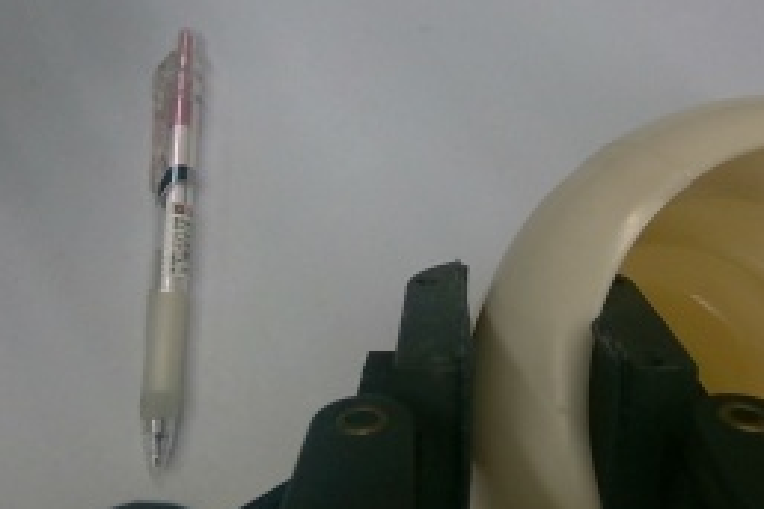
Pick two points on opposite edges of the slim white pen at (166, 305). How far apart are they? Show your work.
Real size ~ 14.7 cm
Edge pixels: (158, 469), (181, 32)
Size in the image = sqrt((181 - 158)**2 + (469 - 32)**2) = 438 px
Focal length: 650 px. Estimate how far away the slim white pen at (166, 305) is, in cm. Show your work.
Distance = focal length * real size / size in the image = 650 * 14.7 / 438 = 21.8 cm
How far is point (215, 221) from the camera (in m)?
0.22
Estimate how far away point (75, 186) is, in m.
0.22
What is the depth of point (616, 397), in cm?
7.1
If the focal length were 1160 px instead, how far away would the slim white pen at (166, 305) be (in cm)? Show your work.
Distance = focal length * real size / size in the image = 1160 * 14.7 / 438 = 38.9 cm
